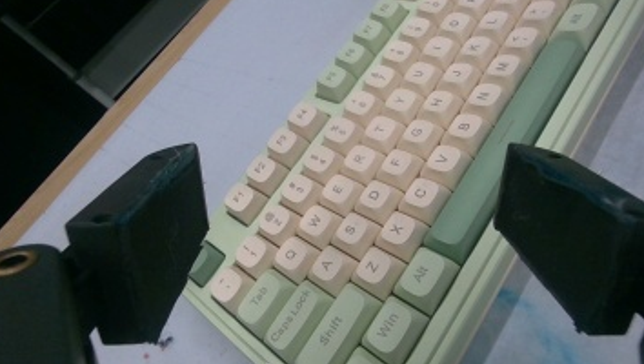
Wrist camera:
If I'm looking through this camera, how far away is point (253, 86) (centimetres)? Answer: 32.9 cm
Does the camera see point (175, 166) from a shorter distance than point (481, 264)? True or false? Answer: True
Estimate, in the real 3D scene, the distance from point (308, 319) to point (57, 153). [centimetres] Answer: 167.4 cm
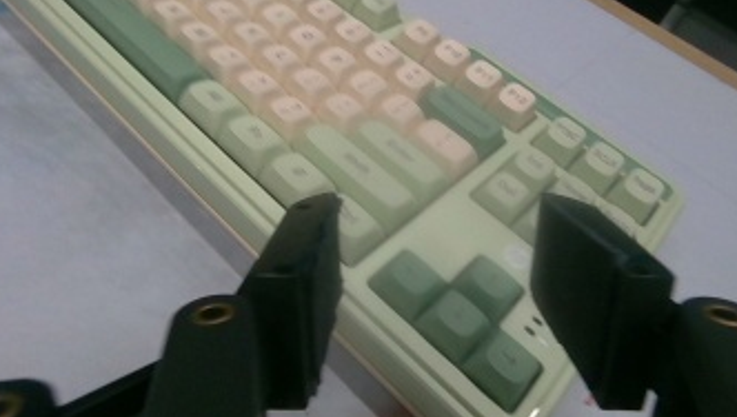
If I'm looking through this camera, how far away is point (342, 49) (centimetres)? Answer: 22.0 cm
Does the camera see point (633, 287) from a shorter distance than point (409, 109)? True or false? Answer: True
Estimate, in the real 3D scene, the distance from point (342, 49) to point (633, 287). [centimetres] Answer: 17.8 cm
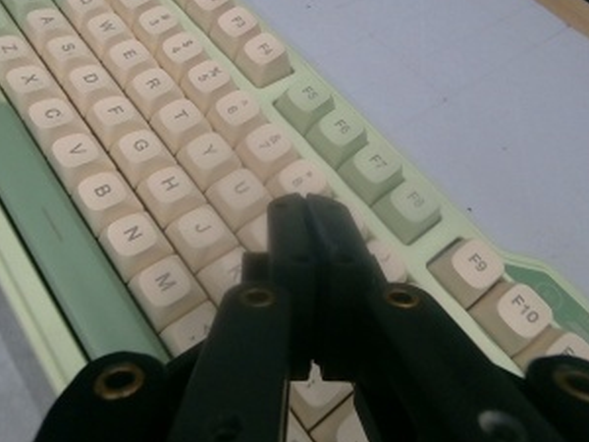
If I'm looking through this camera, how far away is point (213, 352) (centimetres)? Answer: 6.0 cm
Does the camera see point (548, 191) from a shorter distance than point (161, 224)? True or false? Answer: False
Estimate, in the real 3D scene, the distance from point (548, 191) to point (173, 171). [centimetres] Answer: 18.7 cm
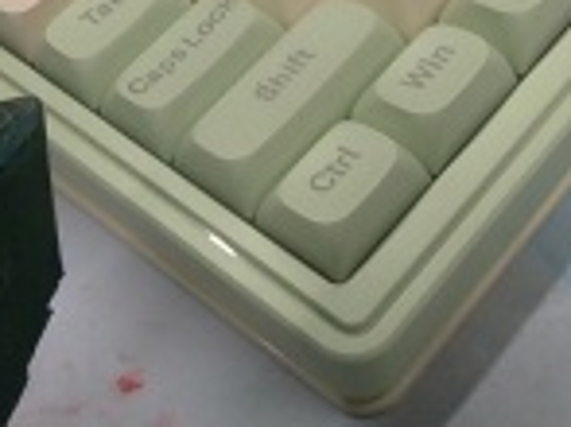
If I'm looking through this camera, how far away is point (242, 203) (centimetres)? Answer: 13.3 cm
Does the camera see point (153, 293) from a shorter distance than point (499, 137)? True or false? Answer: False
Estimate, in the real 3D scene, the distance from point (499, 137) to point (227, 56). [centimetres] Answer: 4.7 cm
